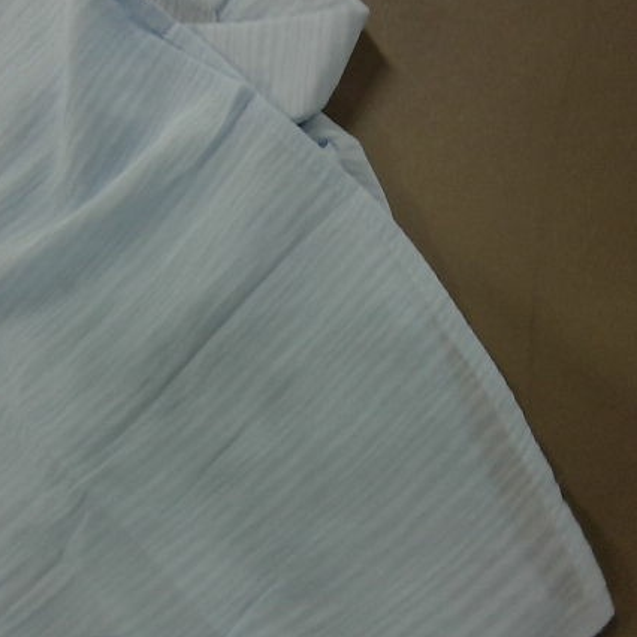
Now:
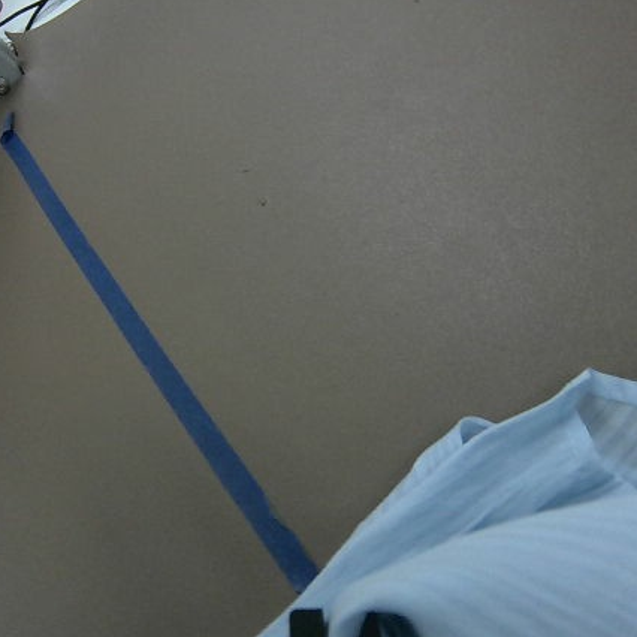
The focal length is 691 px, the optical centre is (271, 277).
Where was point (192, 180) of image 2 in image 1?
out of view
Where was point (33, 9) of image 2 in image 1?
out of view
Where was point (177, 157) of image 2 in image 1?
out of view
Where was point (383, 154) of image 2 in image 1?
out of view
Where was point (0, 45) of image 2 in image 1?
out of view
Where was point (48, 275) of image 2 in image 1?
out of view
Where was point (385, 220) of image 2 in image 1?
out of view
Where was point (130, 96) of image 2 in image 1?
out of view
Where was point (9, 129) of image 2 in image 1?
out of view
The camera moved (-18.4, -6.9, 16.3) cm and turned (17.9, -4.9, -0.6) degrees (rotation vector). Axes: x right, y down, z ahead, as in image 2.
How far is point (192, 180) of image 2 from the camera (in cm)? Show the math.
Match in image 1: out of view, so can't triangulate
Depth: about 30.8 cm
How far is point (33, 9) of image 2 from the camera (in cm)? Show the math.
Match in image 1: out of view, so can't triangulate
Depth: about 63.2 cm
